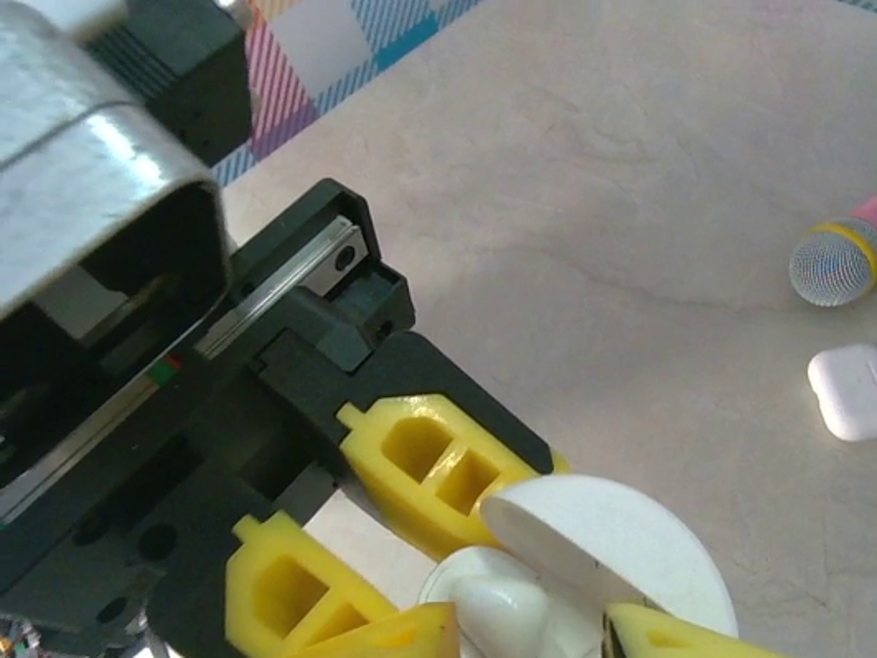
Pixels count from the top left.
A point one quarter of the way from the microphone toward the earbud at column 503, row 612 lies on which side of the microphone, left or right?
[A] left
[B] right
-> A
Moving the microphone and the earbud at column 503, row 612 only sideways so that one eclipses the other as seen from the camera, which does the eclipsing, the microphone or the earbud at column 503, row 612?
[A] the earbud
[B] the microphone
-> A
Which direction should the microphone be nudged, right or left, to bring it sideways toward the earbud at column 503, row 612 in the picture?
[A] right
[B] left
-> B
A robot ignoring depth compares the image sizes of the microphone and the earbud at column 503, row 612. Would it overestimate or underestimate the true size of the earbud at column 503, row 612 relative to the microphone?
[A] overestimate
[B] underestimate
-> A
